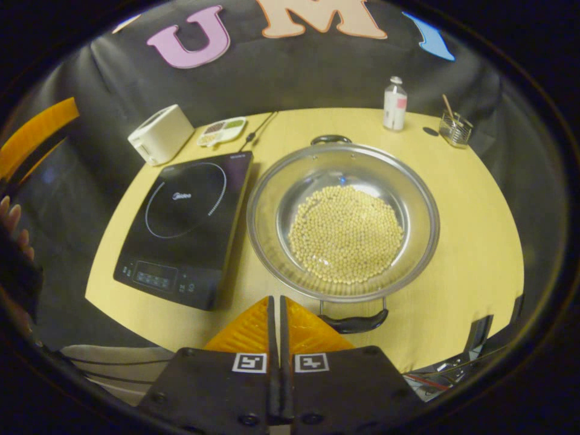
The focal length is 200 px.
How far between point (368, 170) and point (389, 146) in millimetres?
178

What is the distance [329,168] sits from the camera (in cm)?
33.7

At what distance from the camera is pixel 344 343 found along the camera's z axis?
0.077 m

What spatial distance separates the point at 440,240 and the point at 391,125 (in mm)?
375

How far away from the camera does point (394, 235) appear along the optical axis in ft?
0.937

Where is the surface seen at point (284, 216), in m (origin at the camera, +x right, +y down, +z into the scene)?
(-0.008, -0.002, 0.322)

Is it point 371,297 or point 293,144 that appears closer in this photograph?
point 371,297

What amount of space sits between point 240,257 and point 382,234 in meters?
0.238

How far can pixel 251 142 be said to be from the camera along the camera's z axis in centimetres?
49.9

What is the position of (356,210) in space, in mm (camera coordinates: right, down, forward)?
(118, -14, 327)

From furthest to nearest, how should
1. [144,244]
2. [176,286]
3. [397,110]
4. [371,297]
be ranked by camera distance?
1. [397,110]
2. [144,244]
3. [176,286]
4. [371,297]

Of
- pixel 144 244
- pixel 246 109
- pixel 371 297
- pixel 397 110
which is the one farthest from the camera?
pixel 246 109

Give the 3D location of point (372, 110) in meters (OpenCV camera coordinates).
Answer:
(0.296, -0.425, 0.538)

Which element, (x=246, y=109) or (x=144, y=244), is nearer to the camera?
(x=144, y=244)

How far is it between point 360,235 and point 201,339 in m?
0.325

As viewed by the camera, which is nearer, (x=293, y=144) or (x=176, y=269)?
(x=176, y=269)

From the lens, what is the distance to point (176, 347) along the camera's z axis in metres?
0.216

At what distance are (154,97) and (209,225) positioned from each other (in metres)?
0.609

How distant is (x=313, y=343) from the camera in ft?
0.258

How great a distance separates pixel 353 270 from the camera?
26.9 centimetres

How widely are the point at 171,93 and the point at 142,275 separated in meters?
0.626

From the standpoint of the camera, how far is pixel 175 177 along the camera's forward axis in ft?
1.190

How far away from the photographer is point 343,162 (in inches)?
12.92
